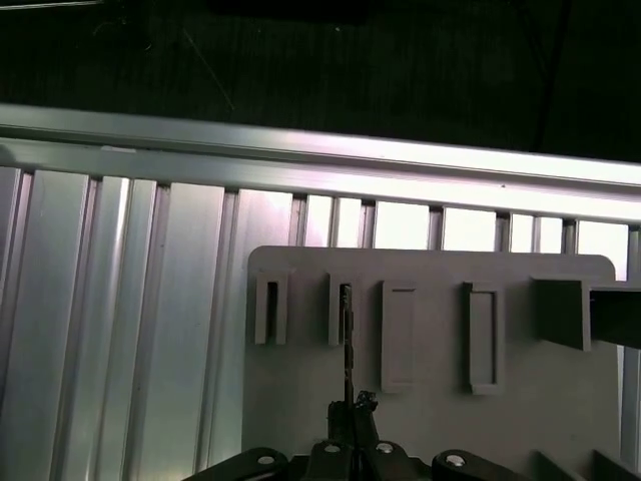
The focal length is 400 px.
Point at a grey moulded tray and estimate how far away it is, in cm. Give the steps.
Location: (482, 355)
Endpoints: (246, 355), (616, 366)
Size in pixels = √((616 − 246)² + (366 − 355)²) = 370 px
Actual size ≈ 20.7 cm
Distance = focal length × actual size ÷ size in pixels = 400 × 20.7 ÷ 370 = 22.4 cm
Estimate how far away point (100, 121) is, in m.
0.224
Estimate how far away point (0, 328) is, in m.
0.217
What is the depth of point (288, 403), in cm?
21.3
